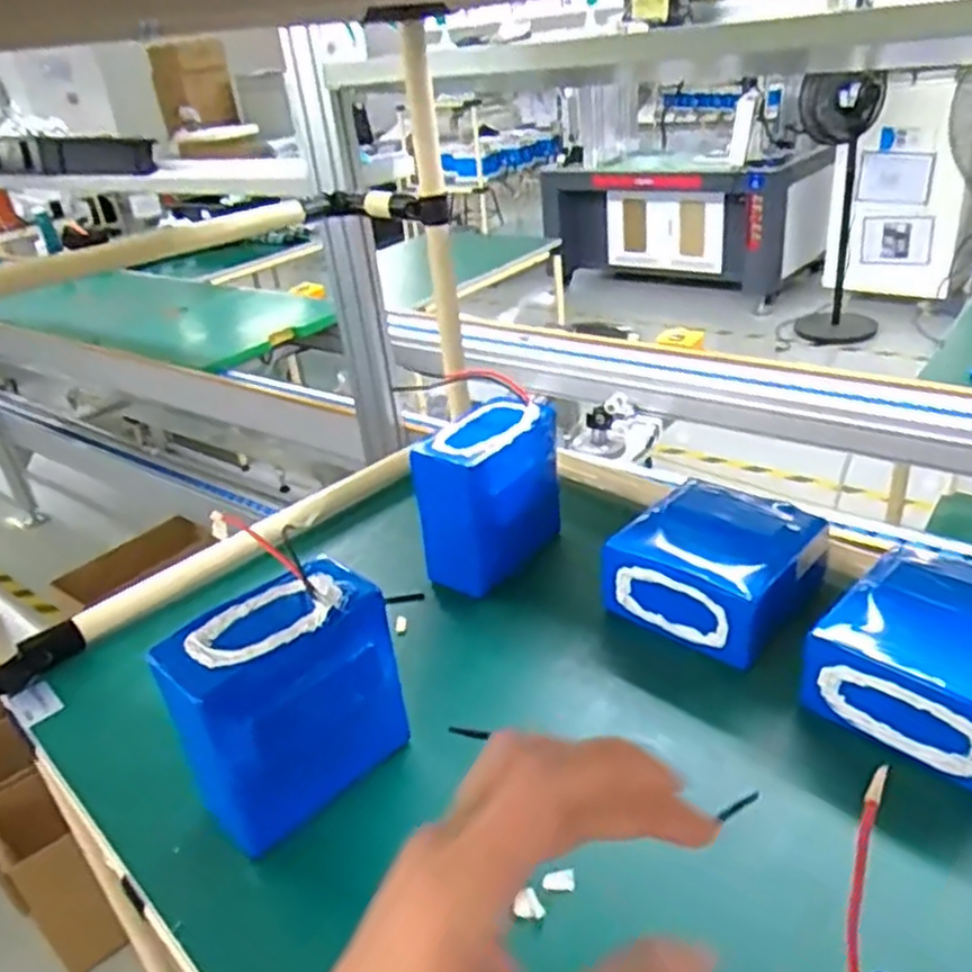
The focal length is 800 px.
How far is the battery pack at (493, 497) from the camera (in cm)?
79.9
